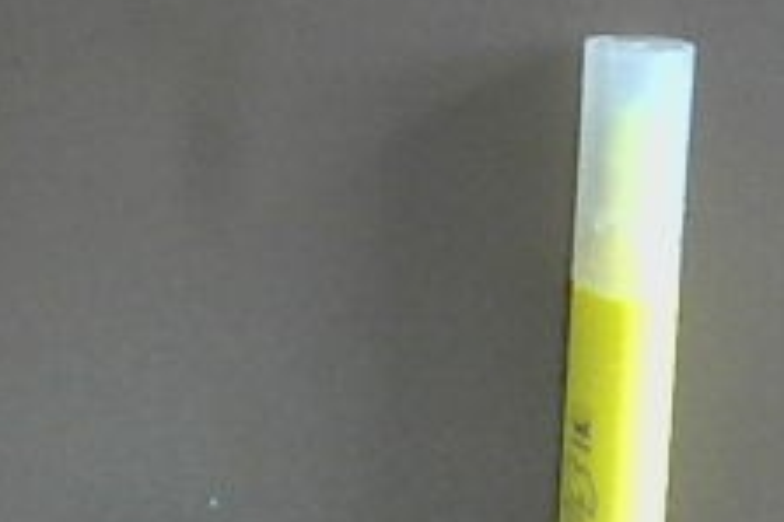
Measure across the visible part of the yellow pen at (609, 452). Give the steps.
Actual size: about 1.5 cm
Endpoints: (566, 450), (667, 457)
Size in the image = sqrt((667 - 566)^2 + (457 - 450)^2) = 101 px
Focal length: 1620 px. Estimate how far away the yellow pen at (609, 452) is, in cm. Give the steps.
Depth = focal length * actual size / size in the image = 1620 * 1.5 / 101 = 24.1 cm
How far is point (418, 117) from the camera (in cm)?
23.6
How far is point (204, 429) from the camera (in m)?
0.243
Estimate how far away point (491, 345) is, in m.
0.242
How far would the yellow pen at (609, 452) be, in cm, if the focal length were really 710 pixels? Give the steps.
Depth = focal length * actual size / size in the image = 710 * 1.5 / 101 = 10.5 cm
